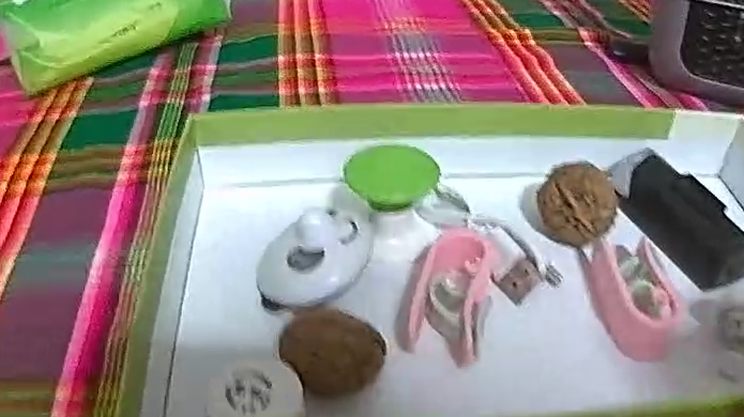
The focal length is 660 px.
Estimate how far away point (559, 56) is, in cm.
37.9
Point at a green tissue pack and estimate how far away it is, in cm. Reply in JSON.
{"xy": [103, 16], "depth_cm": 33.2}
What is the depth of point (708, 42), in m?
0.320
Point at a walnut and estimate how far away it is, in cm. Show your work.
Pixel: (335, 354)
Edge pixels: (291, 319), (369, 384)
Apparent size = sqrt((369 - 291)^2 + (384 - 319)^2) = 102 px
Real size: about 2.9 cm
Depth = focal length * real size / apparent size = 660 * 2.9 / 102 = 18.8 cm
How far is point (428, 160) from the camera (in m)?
0.230
